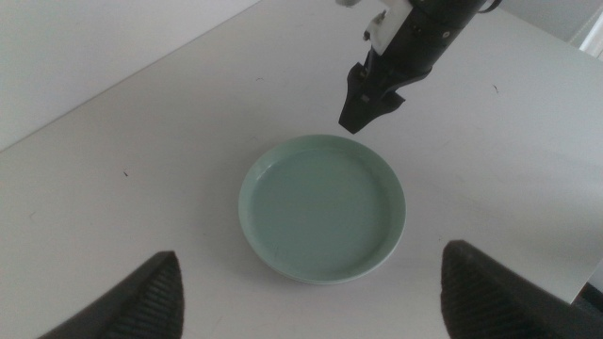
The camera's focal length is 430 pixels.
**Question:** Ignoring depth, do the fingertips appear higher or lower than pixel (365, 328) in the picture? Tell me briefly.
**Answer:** In the picture, the fingertips appear higher than pixel (365, 328).

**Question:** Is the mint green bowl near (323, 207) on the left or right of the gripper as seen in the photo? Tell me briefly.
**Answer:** Looks like right.

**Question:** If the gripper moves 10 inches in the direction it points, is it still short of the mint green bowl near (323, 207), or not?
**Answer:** Yes

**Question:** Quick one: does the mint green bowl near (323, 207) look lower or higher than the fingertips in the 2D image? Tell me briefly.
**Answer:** The mint green bowl near (323, 207) is higher in the 2D image.

